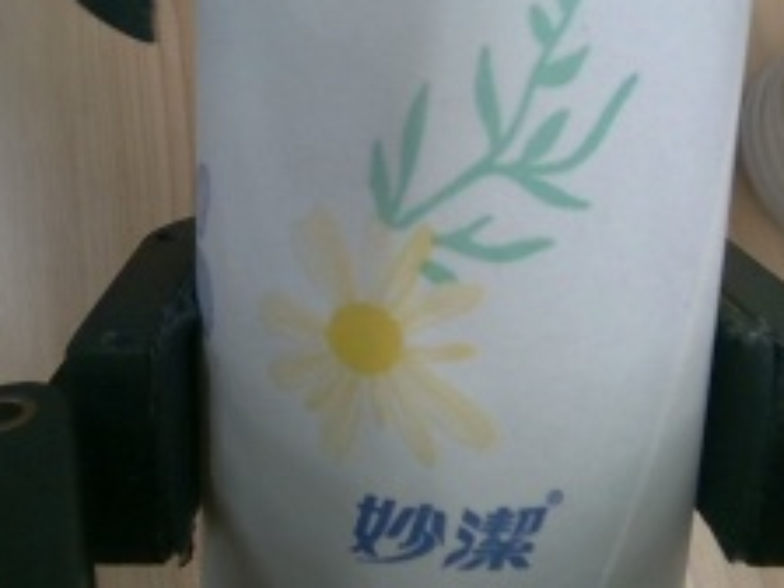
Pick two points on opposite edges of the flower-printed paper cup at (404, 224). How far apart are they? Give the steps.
Actual span ≈ 4.8 cm
Edges: (201, 224), (722, 224)
Span in the image = 722 − 201 = 521 px
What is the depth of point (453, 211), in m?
0.060
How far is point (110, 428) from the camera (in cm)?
7.0
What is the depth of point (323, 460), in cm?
6.8
